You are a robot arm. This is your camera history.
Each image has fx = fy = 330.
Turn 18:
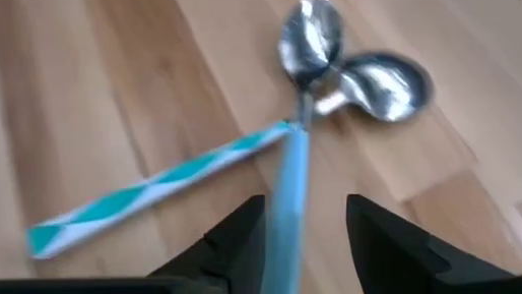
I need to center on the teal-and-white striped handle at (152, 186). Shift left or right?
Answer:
left
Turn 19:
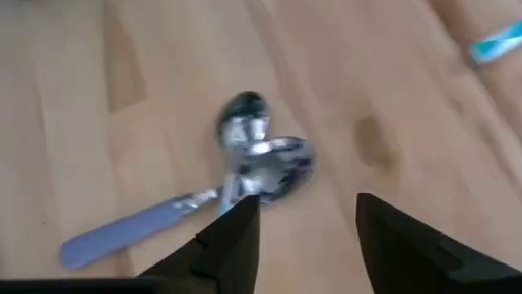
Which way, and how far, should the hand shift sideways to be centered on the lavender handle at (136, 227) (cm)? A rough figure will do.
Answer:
left by 9
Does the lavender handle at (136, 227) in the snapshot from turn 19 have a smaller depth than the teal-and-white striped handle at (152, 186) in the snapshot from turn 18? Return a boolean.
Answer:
False
